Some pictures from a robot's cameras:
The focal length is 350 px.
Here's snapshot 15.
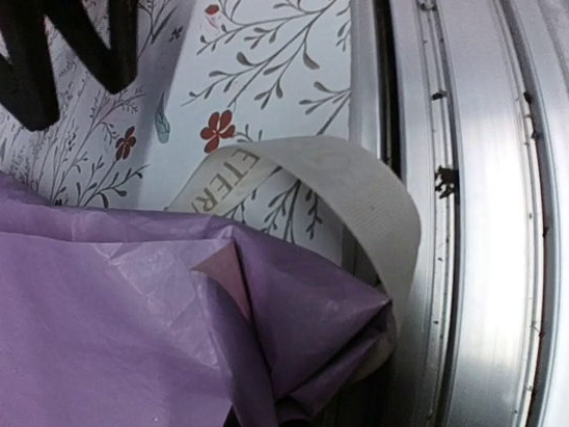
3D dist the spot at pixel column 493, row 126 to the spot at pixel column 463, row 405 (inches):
3.4
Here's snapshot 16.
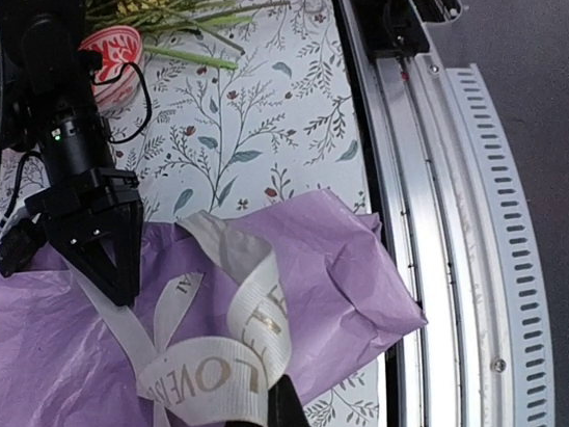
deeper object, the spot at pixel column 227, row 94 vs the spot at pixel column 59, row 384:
spot at pixel column 227, row 94
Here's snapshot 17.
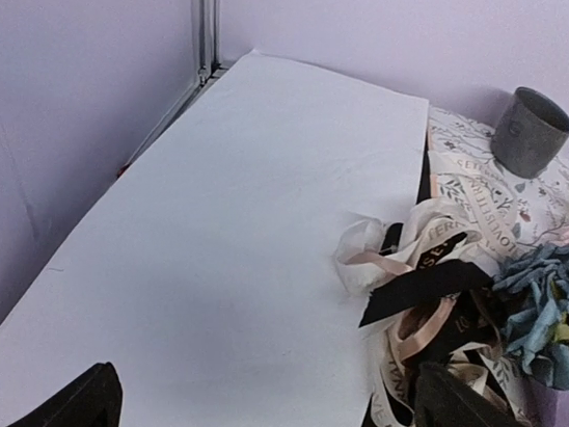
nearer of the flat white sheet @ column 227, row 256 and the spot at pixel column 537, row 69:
flat white sheet @ column 227, row 256
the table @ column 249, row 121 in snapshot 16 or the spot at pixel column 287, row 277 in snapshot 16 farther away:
table @ column 249, row 121 in snapshot 16
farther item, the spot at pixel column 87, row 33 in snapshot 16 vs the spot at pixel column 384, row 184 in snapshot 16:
spot at pixel column 87, row 33 in snapshot 16
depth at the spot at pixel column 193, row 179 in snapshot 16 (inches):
12.2
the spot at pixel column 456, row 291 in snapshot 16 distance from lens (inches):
9.6
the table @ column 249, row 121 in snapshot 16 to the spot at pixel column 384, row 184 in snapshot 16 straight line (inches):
5.4
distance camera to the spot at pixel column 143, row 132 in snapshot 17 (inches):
15.9
